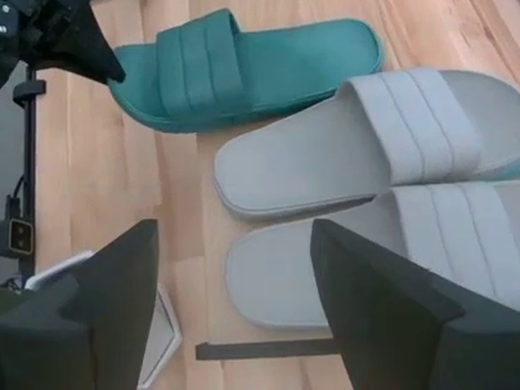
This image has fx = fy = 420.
**If the image were flipped left-to-right, on which side of the teal slide at x=220, y=76 would the grey slide at x=420, y=125 be, right or left? Return JSON.**
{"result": "left"}

**Seen from the camera, is the motion right or left when the hand shifts sideways from where the grey slide at x=420, y=125 is to where the teal slide at x=220, y=76 is? Return JSON.**
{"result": "left"}

